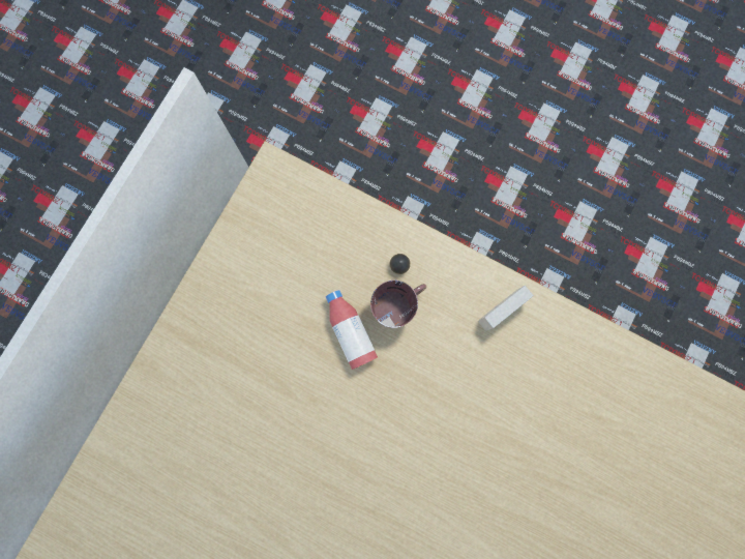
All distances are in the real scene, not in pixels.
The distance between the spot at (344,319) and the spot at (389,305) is 10.1 centimeters.
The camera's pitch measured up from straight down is 9 deg.
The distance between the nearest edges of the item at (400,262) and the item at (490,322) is 16.2 centimeters.
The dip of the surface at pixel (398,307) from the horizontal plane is 0 deg.
